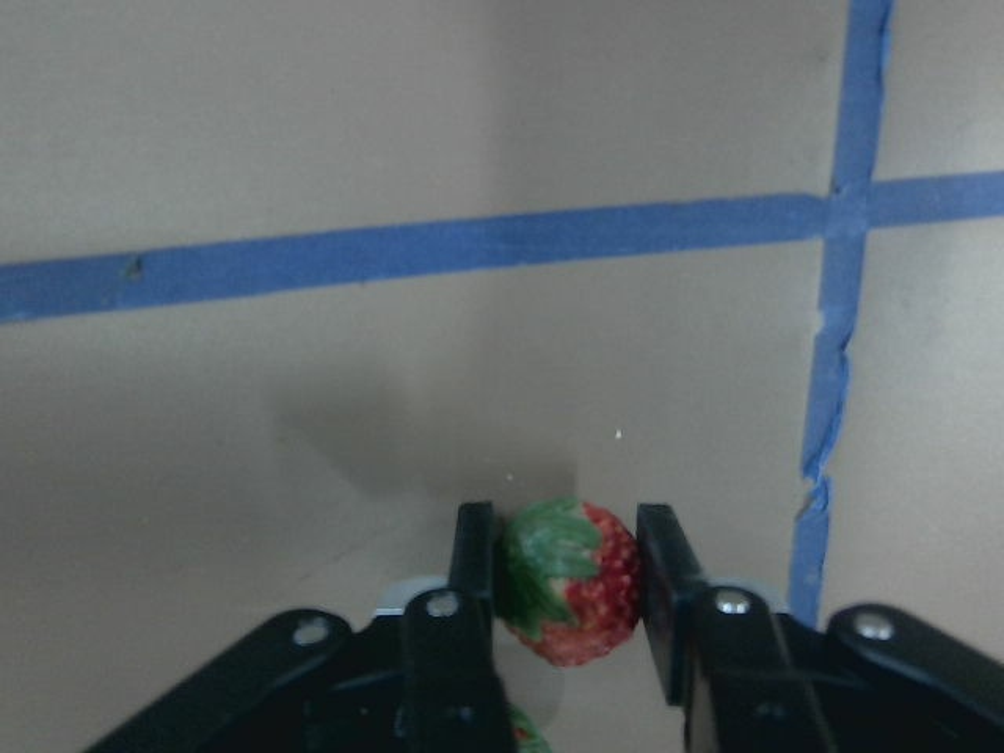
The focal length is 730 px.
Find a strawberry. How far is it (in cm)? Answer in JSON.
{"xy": [570, 565], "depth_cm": 13.8}
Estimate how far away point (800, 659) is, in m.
0.106
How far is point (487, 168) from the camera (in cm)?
13.1
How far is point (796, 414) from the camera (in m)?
0.165
